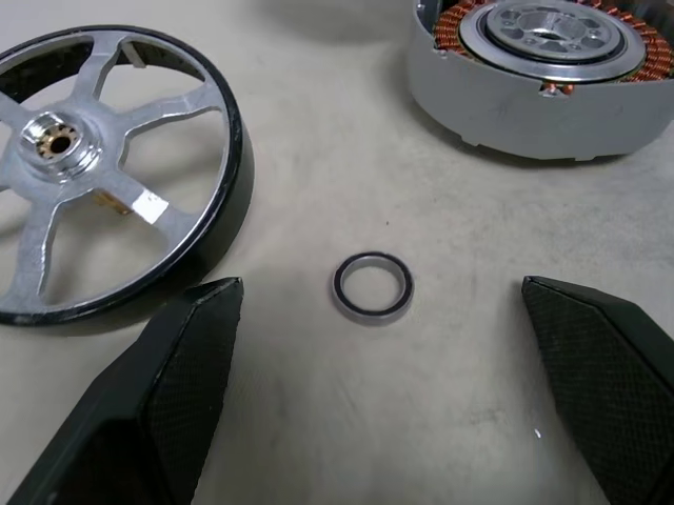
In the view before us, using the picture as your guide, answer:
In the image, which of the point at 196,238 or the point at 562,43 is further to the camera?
the point at 562,43

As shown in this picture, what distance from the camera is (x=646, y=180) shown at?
12.4 cm

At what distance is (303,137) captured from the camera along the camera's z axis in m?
0.14

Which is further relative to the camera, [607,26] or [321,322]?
[607,26]

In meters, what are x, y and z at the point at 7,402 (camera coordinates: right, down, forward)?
(-0.072, 0.032, 0.089)

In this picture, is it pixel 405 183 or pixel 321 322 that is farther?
pixel 405 183

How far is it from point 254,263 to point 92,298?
0.125 ft

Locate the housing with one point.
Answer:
(543, 74)

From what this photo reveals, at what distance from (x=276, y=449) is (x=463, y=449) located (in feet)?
0.12

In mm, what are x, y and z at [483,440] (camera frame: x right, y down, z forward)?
(29, 37, 83)

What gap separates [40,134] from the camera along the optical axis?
95mm

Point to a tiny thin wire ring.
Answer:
(373, 284)

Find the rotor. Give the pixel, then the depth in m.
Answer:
(95, 168), 0.093 m

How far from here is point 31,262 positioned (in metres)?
0.09

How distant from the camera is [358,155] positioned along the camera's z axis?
0.437 ft

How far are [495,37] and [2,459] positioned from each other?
169mm

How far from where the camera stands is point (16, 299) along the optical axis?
8.6 cm

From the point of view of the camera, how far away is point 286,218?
0.12 m

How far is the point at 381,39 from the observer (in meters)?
0.18

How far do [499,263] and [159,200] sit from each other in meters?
0.08
